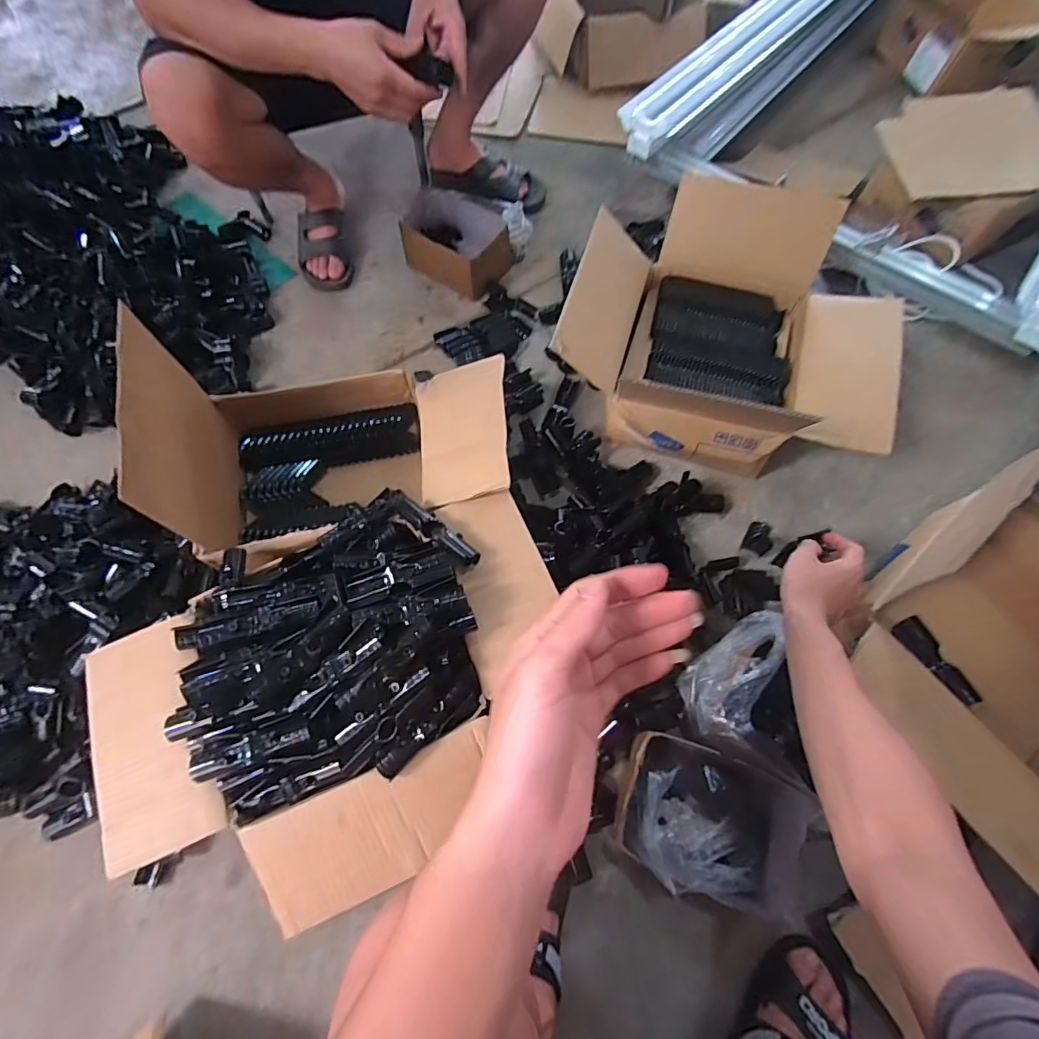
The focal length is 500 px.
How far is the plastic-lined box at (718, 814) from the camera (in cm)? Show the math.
Edges: (626, 770), (821, 818)
True size ≈ 25.5 cm
Size in the image = √((821 - 626)² + (818 - 770)²) = 201 px
Depth = focal length × true size / size in the image = 500 × 25.5 / 201 = 63.4 cm
